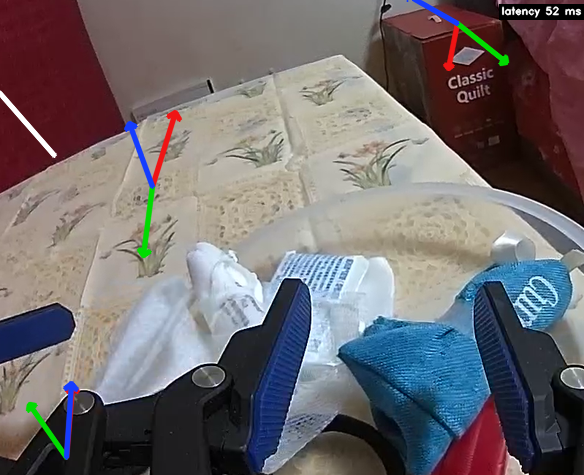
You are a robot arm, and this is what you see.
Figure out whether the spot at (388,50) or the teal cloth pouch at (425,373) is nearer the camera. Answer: teal cloth pouch at (425,373)
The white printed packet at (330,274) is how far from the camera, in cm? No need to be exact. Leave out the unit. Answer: 23
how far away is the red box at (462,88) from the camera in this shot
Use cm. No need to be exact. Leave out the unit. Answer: 127
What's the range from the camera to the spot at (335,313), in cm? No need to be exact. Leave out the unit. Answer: 21
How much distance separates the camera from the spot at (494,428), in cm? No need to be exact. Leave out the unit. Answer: 15
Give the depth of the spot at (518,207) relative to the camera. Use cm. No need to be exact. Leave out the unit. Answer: 23
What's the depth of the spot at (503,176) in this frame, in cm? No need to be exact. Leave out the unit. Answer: 137
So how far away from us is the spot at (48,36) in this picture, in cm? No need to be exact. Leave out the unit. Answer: 136
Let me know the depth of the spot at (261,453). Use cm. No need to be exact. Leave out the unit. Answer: 8
